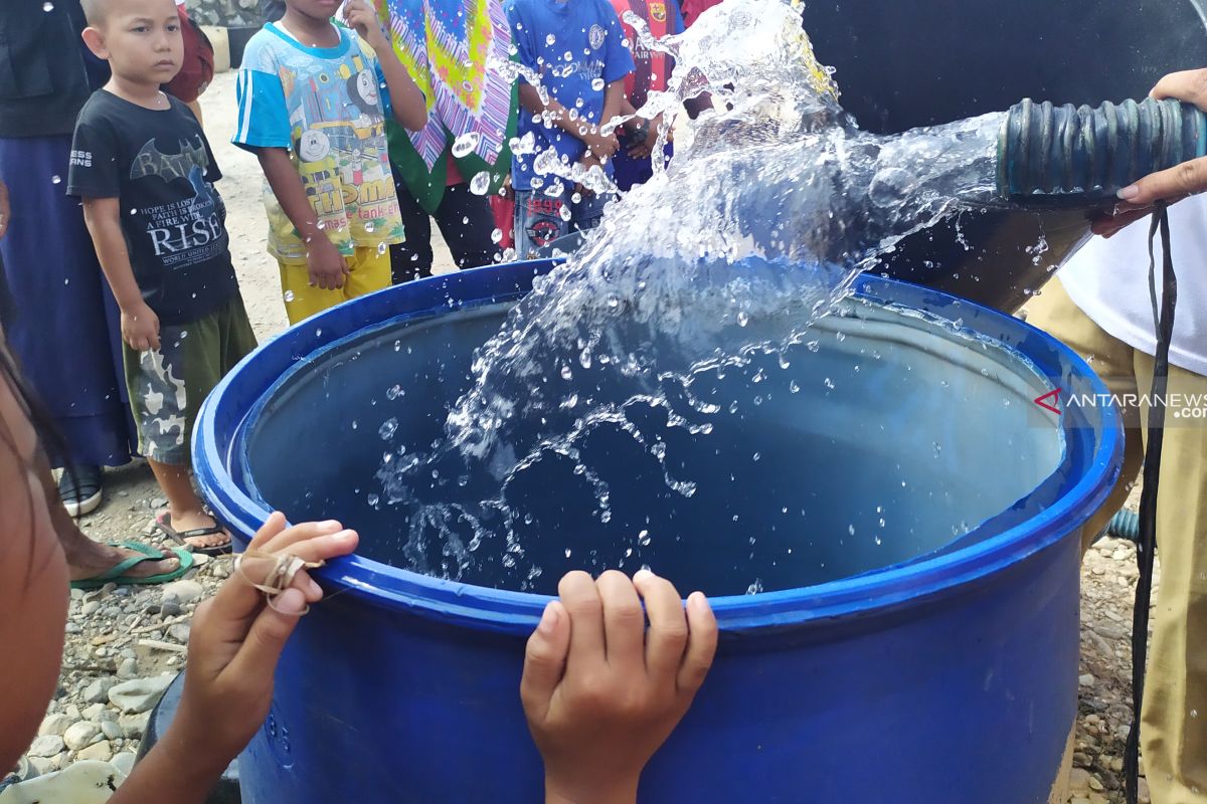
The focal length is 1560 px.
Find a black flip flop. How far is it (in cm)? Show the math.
Position in the image: (191, 534)
Edge pixels: (155, 522), (231, 550)
Apparent span = √((231 − 155)² + (550 − 522)²) = 81 px
Actual span ≈ 12.3 cm
Depth = focal length × actual span / apparent span = 1560 × 12.3 / 81 = 236.9 cm
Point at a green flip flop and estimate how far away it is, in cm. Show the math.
Position in the image: (134, 562)
Edge pixels: (71, 581), (192, 556)
Apparent span = √((192 − 71)² + (581 − 556)²) = 124 px
Actual span ≈ 17.6 cm
Depth = focal length × actual span / apparent span = 1560 × 17.6 / 124 = 221.4 cm
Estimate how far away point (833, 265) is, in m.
1.61
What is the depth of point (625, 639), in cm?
120.8
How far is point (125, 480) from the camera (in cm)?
250.0
